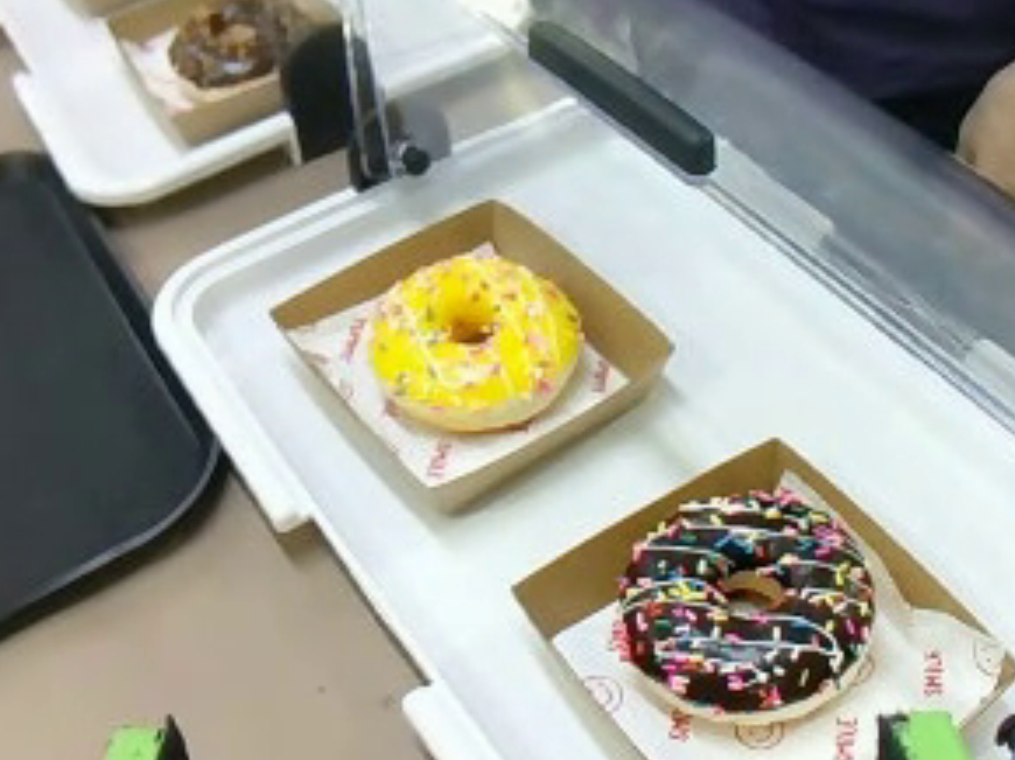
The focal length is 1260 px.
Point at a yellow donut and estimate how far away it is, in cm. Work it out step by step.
Location: (477, 337)
Edges: (369, 343), (579, 343)
Span in pixels = 579 - 369 = 210 px
Real span ~ 9.3 cm
Depth = focal length * real span / span in pixels = 1260 * 9.3 / 210 = 55.8 cm
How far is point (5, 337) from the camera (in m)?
0.613
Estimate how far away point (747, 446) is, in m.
0.548
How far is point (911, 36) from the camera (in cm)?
75.6
